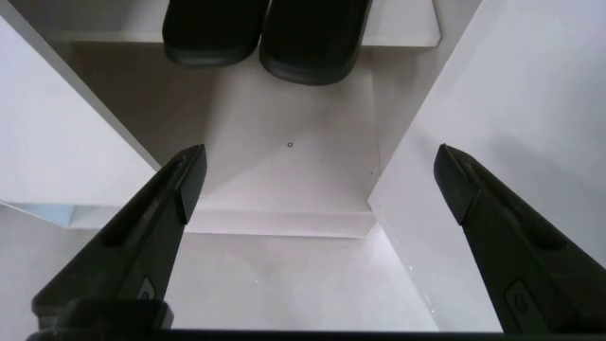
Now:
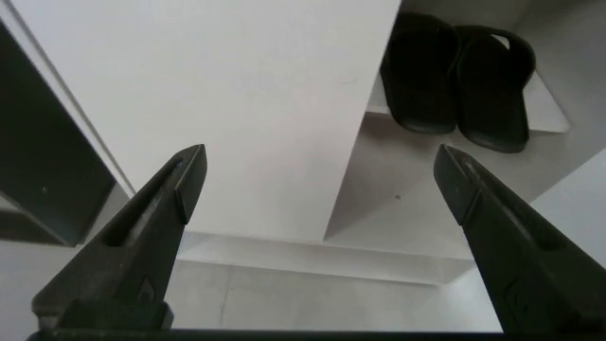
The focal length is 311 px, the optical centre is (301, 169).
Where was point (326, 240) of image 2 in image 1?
[204, 201]
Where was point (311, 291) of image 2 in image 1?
[221, 251]
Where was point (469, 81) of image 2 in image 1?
out of view
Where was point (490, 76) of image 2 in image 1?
out of view
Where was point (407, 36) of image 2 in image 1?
out of view
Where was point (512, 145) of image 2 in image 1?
[327, 73]
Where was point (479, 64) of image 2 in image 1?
out of view
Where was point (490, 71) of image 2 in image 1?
out of view
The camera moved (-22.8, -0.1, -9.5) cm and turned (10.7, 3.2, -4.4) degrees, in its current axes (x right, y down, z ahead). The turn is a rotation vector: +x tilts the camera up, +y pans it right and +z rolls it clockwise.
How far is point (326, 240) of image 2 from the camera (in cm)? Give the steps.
Match in image 1: (204, 201)
Lens distortion: small
Corrected for the turn = (204, 201) rotated by (-10.7, -3.2, 4.4) degrees = (176, 254)
Parallax in x = 176 - 326 = -150 px
Pixels from centre = 176 - 301 = -125 px
Depth = (focal length × move right - pixels from centre × move ahead) / parallax = (311 × (-22.8) - (-125) × (-9.5)) / (-150) = (-7090.8 - 1187.5) / (-150) = -8278.3 / (-150) = 55.2 cm
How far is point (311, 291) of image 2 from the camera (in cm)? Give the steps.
Match in image 1: (221, 251)
Lens distortion: small
Corrected for the turn = (221, 251) rotated by (-10.7, -3.2, 4.4) degrees = (187, 311)
Parallax in x = 187 - 311 = -124 px
Pixels from centre = 187 - 301 = -114 px
Depth = (focal length × move right - pixels from centre × move ahead) / parallax = (311 × (-22.8) - (-114) × (-9.5)) / (-124) = (-7090.8 - 1083) / (-124) = -8173.8 / (-124) = 65.9 cm
